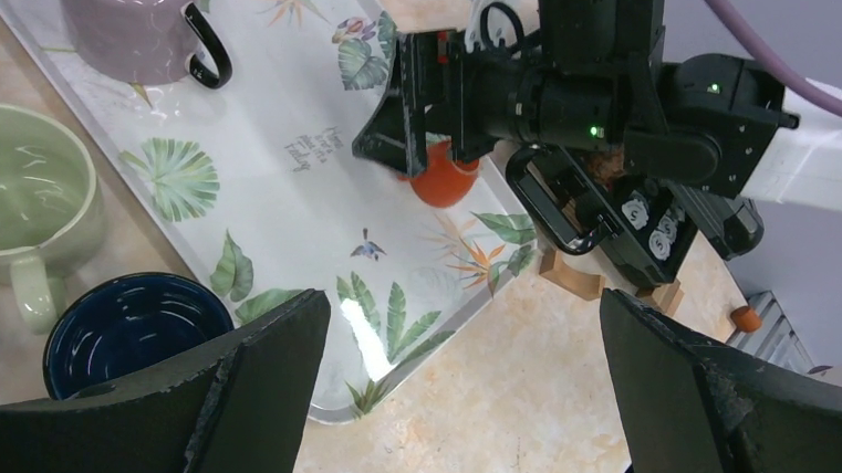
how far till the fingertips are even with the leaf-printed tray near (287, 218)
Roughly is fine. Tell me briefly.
To be level with the leaf-printed tray near (287, 218), the gripper must still advance 8 inches.

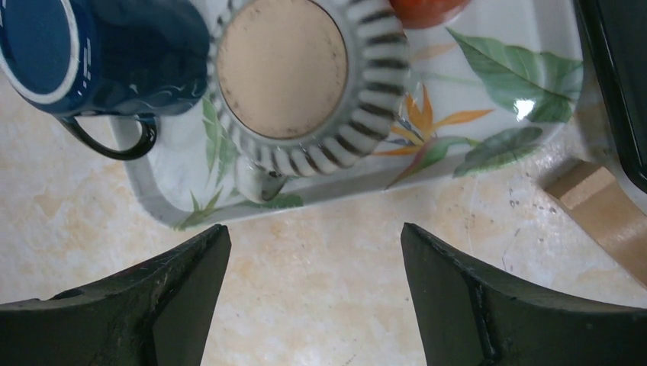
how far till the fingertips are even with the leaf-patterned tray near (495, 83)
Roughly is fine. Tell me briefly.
To be level with the leaf-patterned tray near (495, 83), the gripper must still advance 3 inches.

